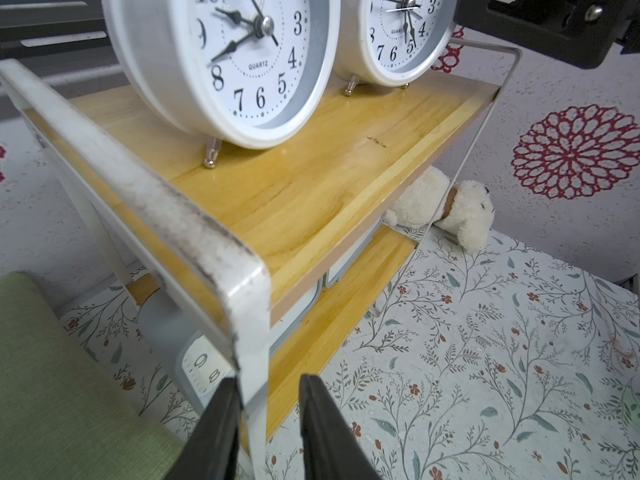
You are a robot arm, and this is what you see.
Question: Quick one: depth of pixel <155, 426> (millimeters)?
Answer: 237mm

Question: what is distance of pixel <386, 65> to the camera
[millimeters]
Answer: 185mm

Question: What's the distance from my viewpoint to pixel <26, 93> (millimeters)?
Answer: 99mm

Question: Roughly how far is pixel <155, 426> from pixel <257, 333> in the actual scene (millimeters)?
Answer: 268mm

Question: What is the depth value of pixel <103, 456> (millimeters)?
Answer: 195mm

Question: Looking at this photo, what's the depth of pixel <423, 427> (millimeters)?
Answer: 376mm

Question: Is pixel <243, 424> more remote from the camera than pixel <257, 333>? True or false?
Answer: True

